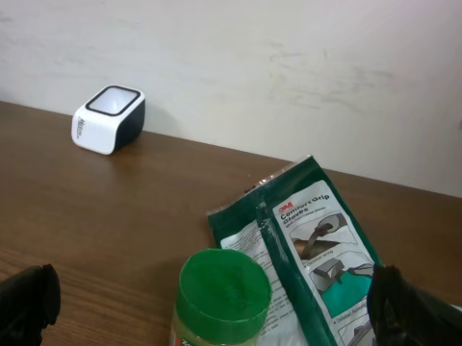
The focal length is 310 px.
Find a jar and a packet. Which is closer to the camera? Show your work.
Jar: at (223, 296), depth ~ 20.5 cm
Packet: at (290, 225), depth ~ 29.4 cm
Compare the depths: 20.5 < 29.4
Closer to the camera: jar
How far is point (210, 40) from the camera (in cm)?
55.1
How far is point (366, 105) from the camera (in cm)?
54.5
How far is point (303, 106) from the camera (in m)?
0.567
